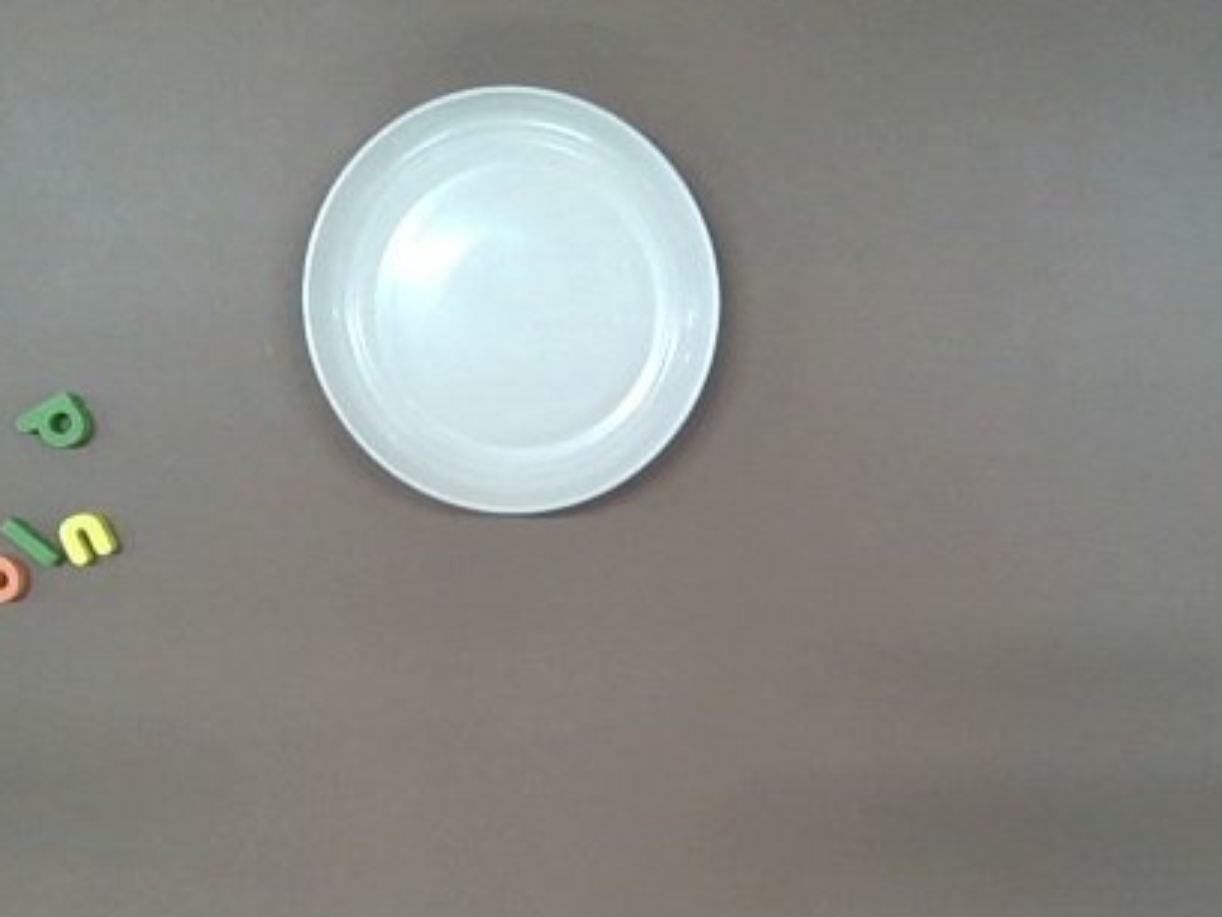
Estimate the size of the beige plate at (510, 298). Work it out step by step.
Real span ≈ 20.0 cm
Edges: (512, 88), (512, 513)
Span in pixels = 513 - 88 = 425 px
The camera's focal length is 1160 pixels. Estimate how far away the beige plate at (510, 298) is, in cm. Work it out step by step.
Depth = focal length × real span / span in pixels = 1160 × 20.0 / 425 = 54.6 cm
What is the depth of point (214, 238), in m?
0.57
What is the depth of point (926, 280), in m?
0.57
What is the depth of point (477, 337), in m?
0.57
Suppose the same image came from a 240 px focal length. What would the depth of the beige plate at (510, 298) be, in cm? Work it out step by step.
Depth = focal length × real span / span in pixels = 240 × 20.0 / 425 = 11.3 cm
